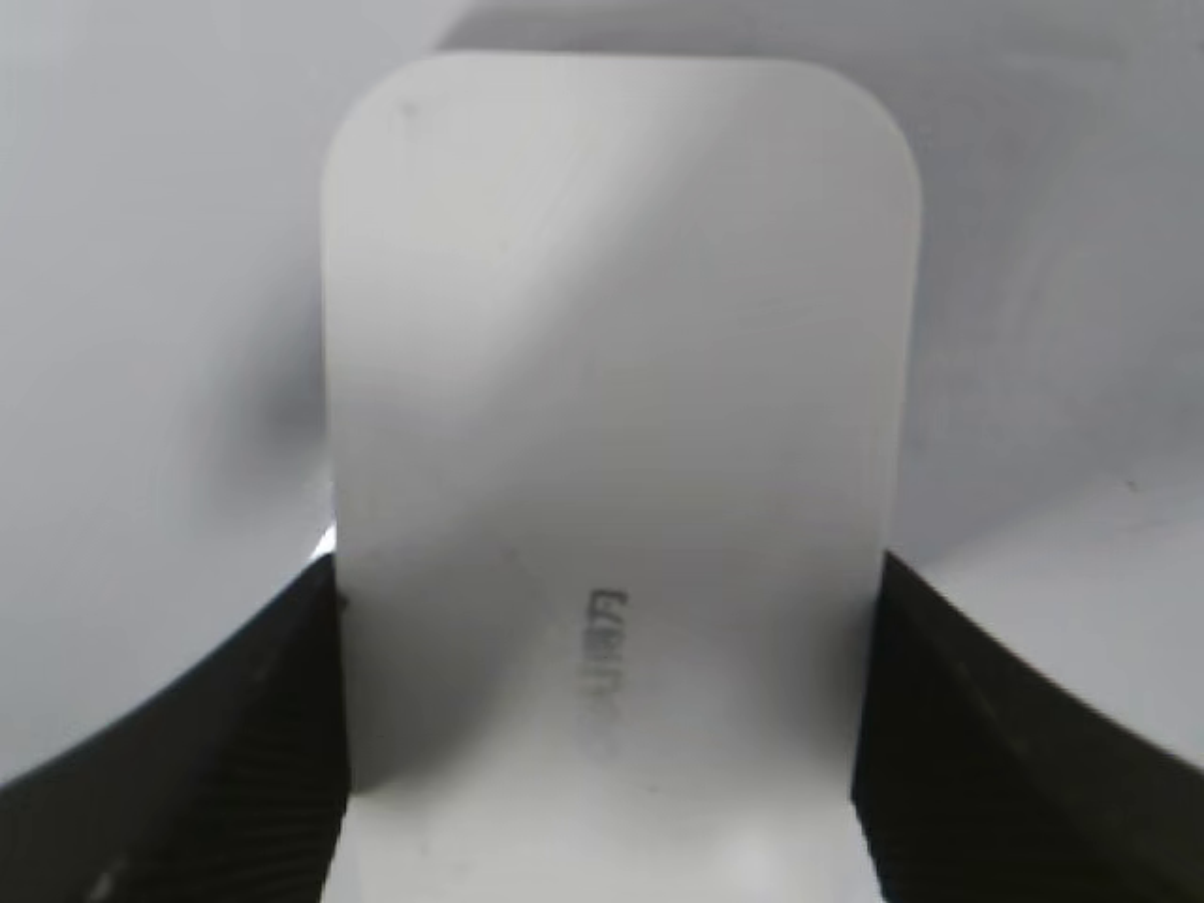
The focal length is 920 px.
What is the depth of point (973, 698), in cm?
8.3
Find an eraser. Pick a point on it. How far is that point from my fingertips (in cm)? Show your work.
Where the fingertips would meet: at (597, 611), depth: about 12.1 cm
Eraser: at (612, 471), depth: about 10.4 cm
Ahead = object depth - fingertip depth = 10.4 - 12.1 = -1.7 cm
Right of the fingertips: about 0.2 cm
Down from the fingertips: about -1.9 cm
Distance = sqrt(ahead^2 + right^2 + down^2) = sqrt((-1.7)^2 + 0.2^2 + (-1.9)^2) = 2.6 cm
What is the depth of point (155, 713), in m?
0.080
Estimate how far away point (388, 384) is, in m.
0.101
